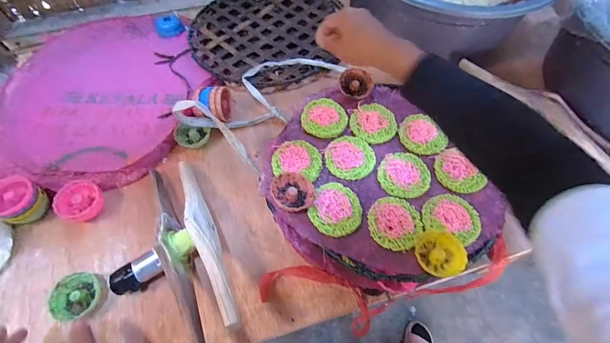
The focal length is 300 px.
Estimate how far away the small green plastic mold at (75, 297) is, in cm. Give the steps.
Edges: (48, 297), (101, 297)
True size ≈ 7.3 cm
Size in the image = 101 - 48 = 53 px
Depth = focal length * true size / size in the image = 300 * 7.3 / 53 = 41.3 cm
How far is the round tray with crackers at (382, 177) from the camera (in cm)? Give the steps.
Edges: (300, 110), (457, 275)
True size ≈ 36.9 cm
Size in the image = sqrt((457 - 300)^2 + (275 - 110)^2) = 228 px
Depth = focal length * true size / size in the image = 300 * 36.9 / 228 = 48.6 cm
